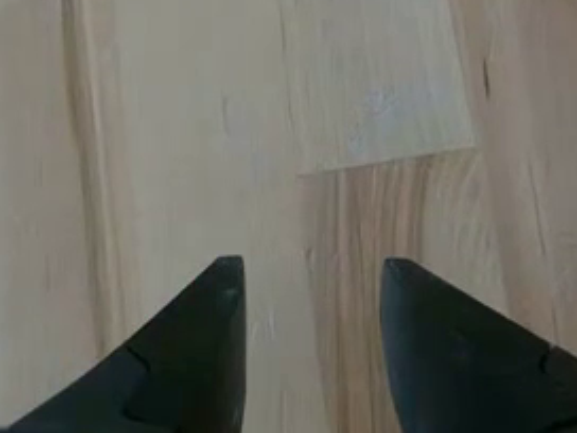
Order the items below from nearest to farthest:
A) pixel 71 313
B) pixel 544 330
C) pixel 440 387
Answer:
pixel 440 387 → pixel 544 330 → pixel 71 313

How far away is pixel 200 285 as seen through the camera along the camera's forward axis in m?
0.095

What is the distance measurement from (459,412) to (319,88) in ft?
0.351

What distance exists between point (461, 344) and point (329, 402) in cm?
9.0

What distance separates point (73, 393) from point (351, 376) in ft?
0.343

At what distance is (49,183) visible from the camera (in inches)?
7.22

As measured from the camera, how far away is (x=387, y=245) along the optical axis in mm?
163

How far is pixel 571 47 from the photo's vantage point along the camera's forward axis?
15.8 centimetres

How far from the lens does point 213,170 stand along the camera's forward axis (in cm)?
17.4

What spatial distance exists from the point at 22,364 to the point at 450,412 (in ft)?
0.438

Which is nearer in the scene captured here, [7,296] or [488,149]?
[488,149]

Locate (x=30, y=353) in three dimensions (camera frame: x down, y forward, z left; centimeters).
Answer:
(3.6, 17.9, 6.8)

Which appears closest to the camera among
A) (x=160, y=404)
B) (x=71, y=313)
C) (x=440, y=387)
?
(x=160, y=404)

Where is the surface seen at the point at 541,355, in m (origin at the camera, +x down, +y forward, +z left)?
(0.014, 0.075, -0.027)

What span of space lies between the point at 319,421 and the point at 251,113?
76 mm

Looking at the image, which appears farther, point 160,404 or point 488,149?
point 488,149

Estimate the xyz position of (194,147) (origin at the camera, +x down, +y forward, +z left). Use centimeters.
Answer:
(-1.8, 17.5, 2.4)

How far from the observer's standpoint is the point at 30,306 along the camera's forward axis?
7.10 inches

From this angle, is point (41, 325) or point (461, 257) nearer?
point (461, 257)

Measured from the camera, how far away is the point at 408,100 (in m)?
0.165

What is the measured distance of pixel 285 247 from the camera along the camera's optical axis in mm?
168

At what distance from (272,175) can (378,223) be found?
2.9 cm

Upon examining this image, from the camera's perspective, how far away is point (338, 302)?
0.537 feet
